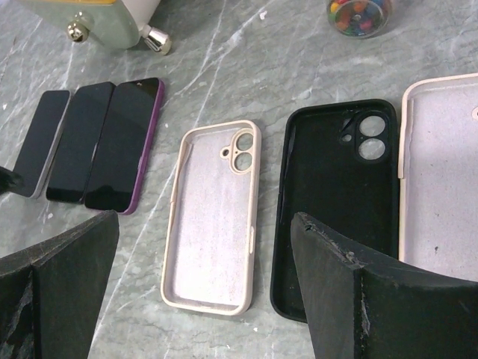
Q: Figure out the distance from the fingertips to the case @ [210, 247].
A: 117 mm
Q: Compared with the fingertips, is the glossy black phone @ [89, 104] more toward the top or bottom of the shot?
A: top
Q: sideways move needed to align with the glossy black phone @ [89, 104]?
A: 148 mm left
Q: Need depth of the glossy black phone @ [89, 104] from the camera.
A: 386 mm
